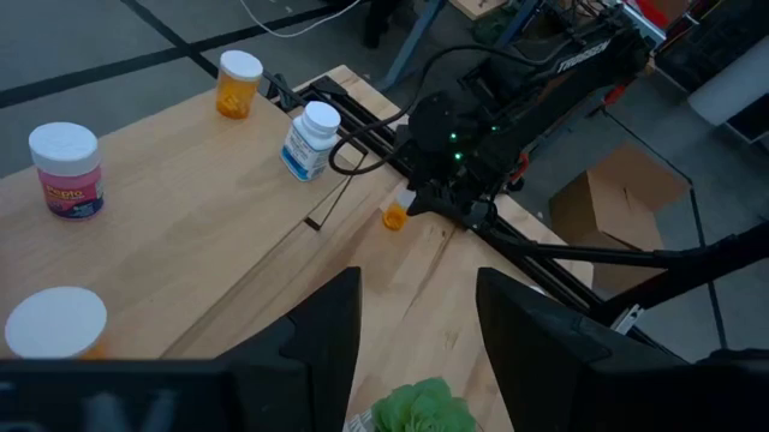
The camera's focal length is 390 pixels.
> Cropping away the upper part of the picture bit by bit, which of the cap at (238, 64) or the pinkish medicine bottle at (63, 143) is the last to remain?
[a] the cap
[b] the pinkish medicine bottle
b
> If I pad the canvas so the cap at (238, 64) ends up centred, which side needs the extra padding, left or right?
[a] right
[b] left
b
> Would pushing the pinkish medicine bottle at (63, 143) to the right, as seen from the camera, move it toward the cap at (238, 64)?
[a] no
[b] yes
b
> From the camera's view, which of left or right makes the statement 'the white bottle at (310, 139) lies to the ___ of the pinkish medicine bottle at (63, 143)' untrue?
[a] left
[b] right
a
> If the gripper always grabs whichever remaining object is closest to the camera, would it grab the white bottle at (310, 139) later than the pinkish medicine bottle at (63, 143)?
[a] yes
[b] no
a
